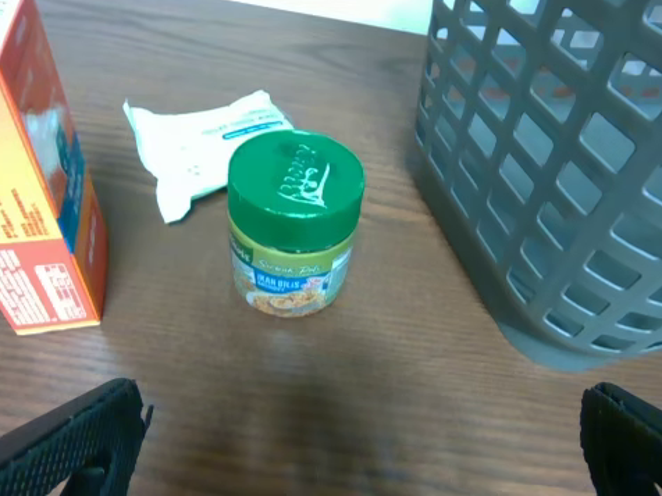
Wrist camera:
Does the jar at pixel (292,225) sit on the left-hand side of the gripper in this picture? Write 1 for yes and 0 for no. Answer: 1
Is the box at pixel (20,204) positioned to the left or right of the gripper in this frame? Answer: left
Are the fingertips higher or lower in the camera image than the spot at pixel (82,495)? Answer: higher
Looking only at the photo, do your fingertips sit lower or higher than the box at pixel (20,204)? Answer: lower
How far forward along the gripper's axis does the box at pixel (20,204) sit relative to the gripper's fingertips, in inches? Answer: 3.5 in
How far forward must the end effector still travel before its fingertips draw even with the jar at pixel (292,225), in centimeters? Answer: 11.2 cm
